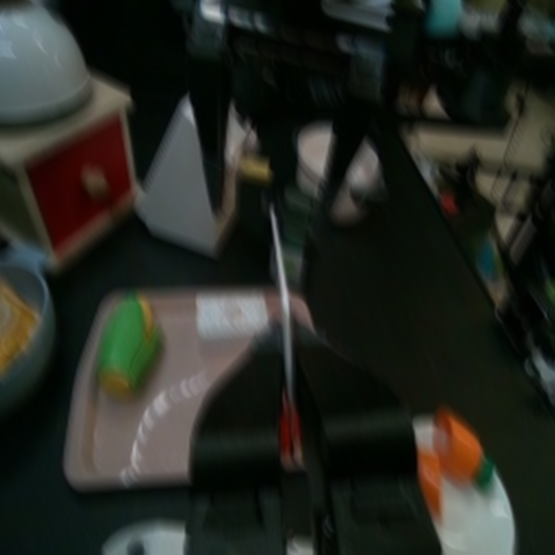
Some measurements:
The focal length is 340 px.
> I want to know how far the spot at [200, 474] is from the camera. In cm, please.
about 7.0 centimeters
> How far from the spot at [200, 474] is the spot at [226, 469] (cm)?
about 0.5 centimeters
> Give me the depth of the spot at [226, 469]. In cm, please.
about 7.0 centimeters
